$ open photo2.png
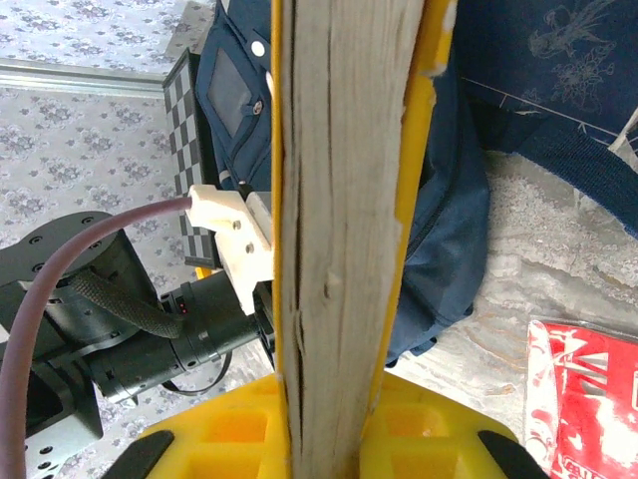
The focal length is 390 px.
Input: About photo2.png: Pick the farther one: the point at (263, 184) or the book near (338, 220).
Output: point at (263, 184)
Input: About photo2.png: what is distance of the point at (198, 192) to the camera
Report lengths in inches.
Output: 8.7
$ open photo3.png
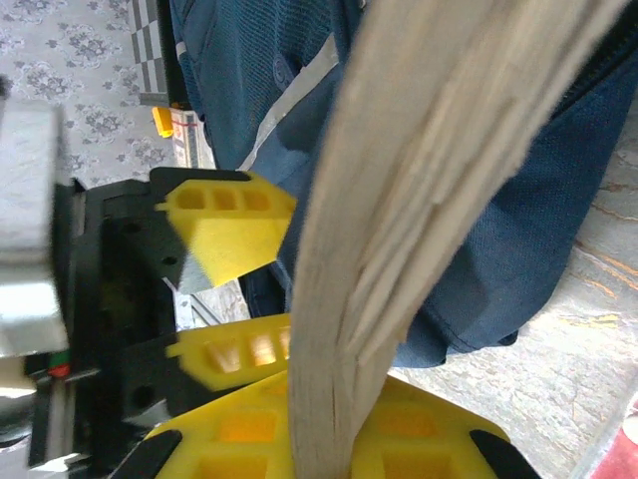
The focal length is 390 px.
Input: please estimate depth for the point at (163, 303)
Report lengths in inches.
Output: 6.6
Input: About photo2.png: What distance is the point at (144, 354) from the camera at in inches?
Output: 9.7
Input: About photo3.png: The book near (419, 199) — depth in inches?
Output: 2.3
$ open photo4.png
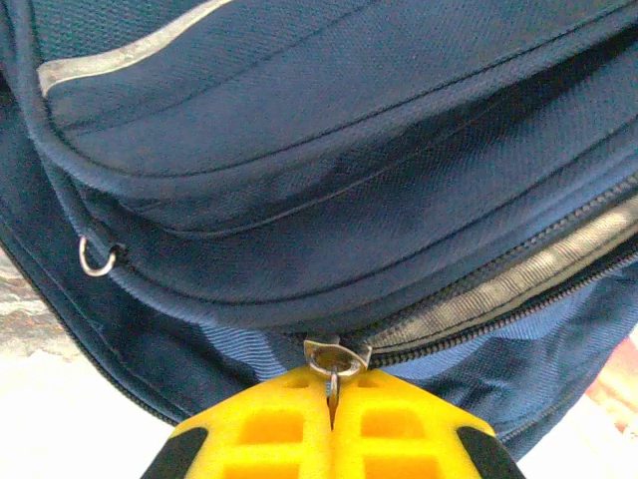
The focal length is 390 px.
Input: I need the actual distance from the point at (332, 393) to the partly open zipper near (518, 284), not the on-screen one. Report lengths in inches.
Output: 1.8
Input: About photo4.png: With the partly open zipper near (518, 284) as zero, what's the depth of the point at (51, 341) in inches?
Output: 3.6
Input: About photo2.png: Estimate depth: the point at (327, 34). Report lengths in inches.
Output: 1.8
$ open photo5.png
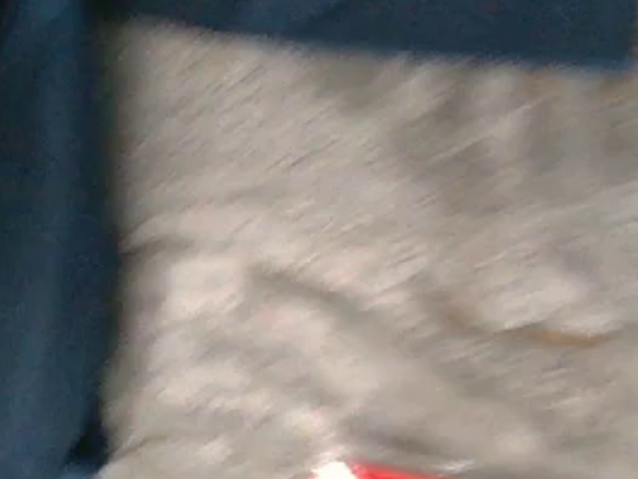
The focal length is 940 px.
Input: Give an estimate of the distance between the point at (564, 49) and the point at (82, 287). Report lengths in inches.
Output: 4.7
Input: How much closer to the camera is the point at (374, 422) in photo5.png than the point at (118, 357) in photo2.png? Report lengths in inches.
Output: 1.8
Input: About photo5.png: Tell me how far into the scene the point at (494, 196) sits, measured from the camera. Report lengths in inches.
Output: 7.2
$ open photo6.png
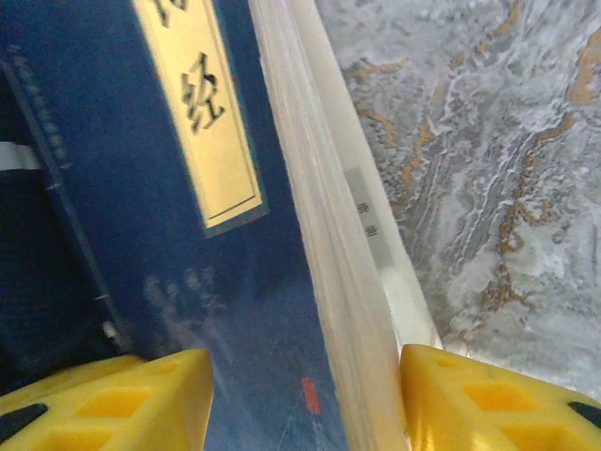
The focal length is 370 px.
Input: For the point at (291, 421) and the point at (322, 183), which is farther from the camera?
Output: point at (291, 421)
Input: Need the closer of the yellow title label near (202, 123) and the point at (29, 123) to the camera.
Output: yellow title label near (202, 123)
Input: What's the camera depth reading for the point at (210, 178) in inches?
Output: 4.2
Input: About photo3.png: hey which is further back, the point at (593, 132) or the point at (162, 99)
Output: point at (162, 99)
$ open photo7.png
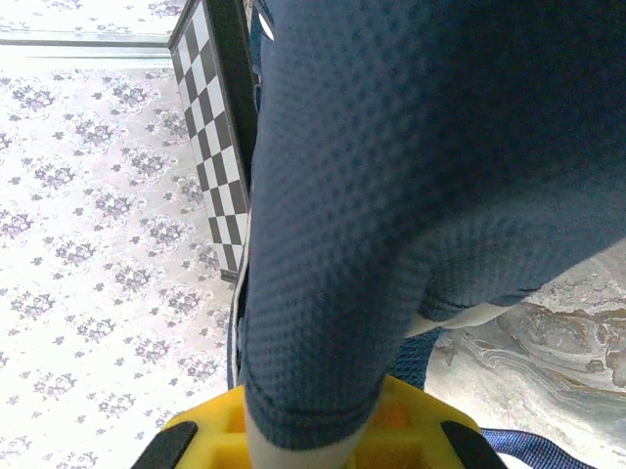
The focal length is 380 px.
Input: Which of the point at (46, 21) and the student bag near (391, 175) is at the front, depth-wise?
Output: student bag near (391, 175)
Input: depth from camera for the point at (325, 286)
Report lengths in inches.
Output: 2.0
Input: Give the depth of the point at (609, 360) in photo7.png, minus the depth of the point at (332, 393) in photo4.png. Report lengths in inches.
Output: 4.6
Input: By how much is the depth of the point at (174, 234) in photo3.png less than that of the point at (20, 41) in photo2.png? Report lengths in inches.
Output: 19.4
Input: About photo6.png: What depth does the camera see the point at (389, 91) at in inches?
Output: 3.7
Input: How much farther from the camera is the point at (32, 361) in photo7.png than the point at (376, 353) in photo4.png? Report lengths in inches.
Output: 16.9
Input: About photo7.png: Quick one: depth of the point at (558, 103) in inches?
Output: 1.7
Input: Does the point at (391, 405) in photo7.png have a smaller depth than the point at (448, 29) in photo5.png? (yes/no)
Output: yes
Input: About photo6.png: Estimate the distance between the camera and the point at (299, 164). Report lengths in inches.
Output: 3.4
